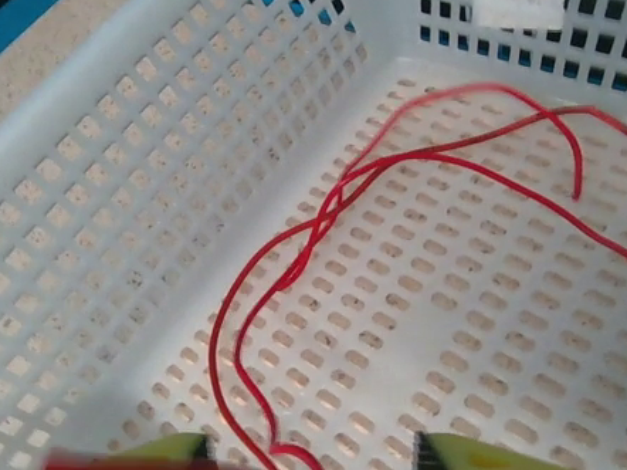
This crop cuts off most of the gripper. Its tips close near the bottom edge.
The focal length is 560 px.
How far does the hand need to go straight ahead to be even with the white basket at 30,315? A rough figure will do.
10 cm
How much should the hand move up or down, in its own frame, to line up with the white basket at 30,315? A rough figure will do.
down: 4 cm
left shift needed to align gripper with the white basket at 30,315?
yep
